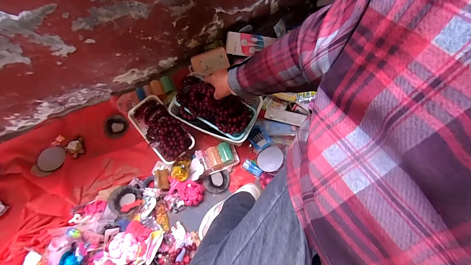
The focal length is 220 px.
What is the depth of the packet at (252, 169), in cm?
76.9
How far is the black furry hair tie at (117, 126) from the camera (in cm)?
85.9
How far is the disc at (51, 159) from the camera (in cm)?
80.8
